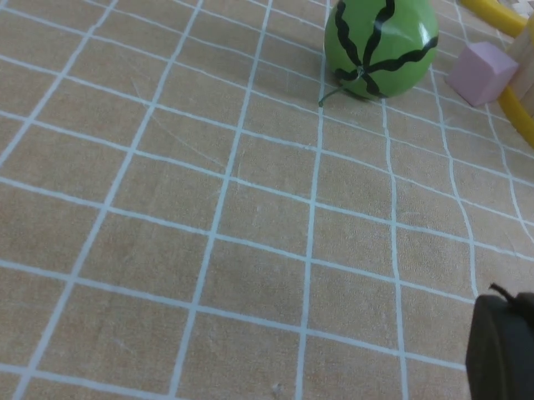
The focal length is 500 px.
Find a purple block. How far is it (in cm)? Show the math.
Position in the image: (484, 68)
Opposite edges: (463, 97), (498, 49)
Span in the image = sqrt((498 - 463)**2 + (97 - 49)**2) = 59 px
Real span ~ 4.7 cm
Depth = focal length * real span / span in the image = 500 * 4.7 / 59 = 39.8 cm
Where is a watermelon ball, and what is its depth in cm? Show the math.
Position in the image: (380, 31)
Opposite edges: (324, 49), (435, 49)
Span in the image = 435 - 324 = 111 px
Real span ~ 7.2 cm
Depth = focal length * real span / span in the image = 500 * 7.2 / 111 = 32.4 cm
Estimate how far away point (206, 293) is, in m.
0.209
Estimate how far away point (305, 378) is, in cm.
20.0
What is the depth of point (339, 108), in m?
0.336
